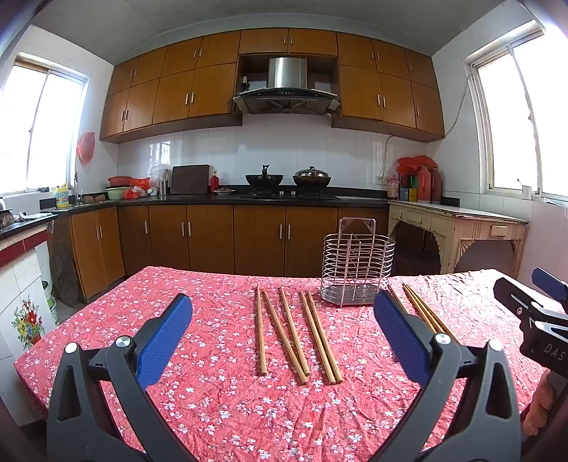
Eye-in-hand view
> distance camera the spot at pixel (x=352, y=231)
Around 5.1 ft.
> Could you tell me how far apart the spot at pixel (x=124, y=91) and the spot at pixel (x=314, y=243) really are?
approx 8.2 ft
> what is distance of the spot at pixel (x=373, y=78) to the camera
Depth: 4.9 ft.
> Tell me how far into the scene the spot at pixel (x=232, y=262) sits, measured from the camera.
Maybe 5.4 ft.
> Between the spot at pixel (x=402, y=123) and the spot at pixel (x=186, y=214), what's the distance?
Roughly 6.5 ft.
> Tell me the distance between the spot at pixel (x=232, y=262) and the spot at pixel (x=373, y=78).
Looks like 6.6 ft.
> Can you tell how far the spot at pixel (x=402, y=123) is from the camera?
The camera is 5.2 ft from the spot at pixel (x=402, y=123).
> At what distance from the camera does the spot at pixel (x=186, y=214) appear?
Maybe 5.1 ft.
